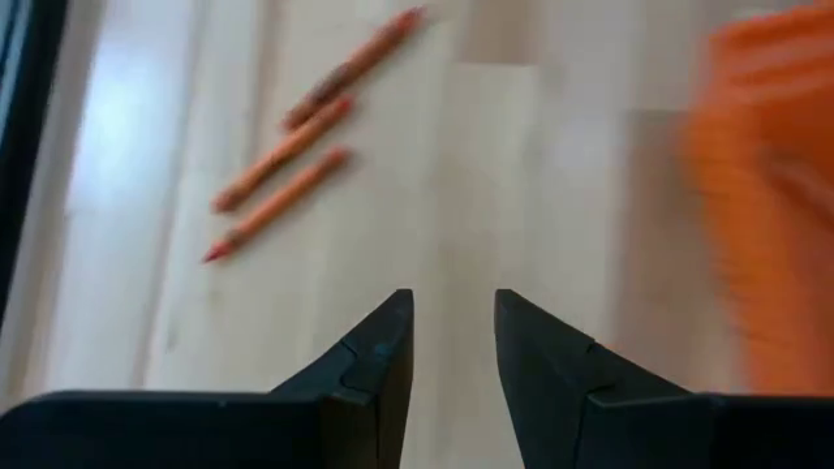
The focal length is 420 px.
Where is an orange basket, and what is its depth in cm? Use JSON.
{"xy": [789, 78], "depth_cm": 15.7}
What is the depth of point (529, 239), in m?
0.19
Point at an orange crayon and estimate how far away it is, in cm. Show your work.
Position in the image: (305, 181)
Edge pixels: (207, 261), (345, 148)
Apparent size = √((345 − 207)² + (261 − 148)²) = 178 px
True size ≈ 9.1 cm
Distance = focal length × true size ÷ apparent size = 420 × 9.1 ÷ 178 = 21.5 cm
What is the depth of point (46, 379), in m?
0.22
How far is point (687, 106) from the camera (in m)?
0.18
